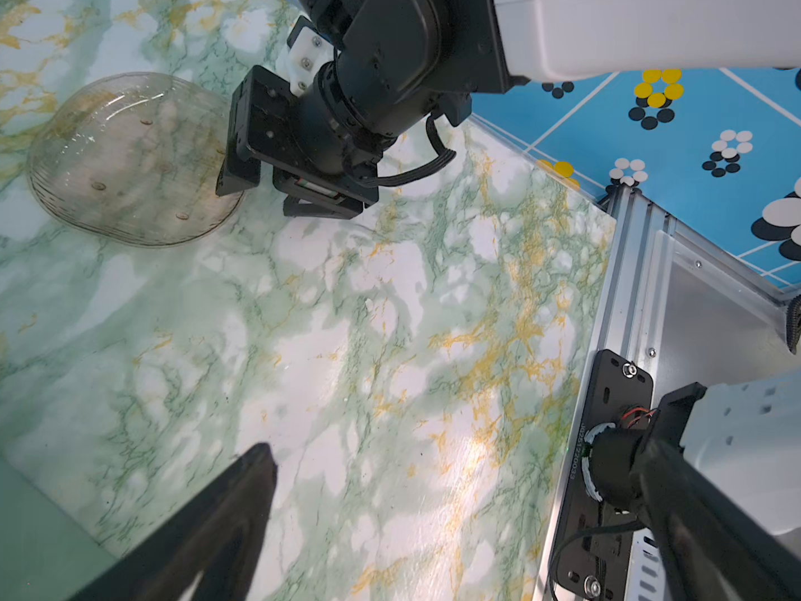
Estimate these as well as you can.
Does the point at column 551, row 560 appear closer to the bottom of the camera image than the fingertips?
yep
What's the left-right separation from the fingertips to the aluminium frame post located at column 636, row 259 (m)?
right: 0.230 metres
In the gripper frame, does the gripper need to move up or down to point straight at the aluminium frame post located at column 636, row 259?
down
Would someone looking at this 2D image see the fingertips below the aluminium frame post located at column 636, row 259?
yep
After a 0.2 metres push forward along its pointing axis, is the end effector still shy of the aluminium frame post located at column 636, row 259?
yep
